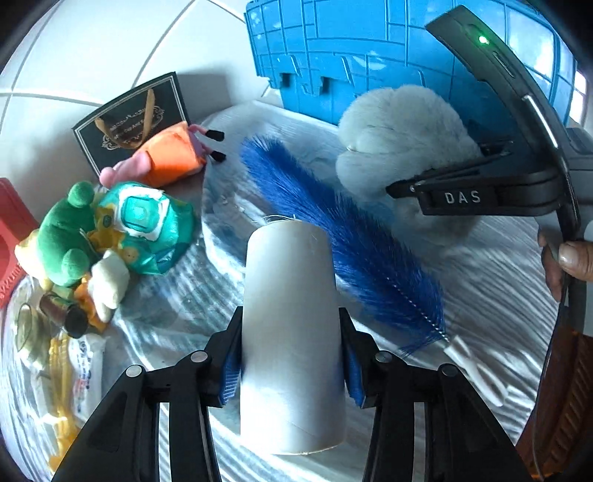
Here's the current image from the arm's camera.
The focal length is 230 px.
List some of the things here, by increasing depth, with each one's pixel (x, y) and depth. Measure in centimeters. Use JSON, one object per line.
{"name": "blue feather duster", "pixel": [373, 230], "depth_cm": 19.1}
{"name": "orange plush toy", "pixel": [175, 152], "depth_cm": 27.8}
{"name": "black paper bag", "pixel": [169, 94], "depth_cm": 38.6}

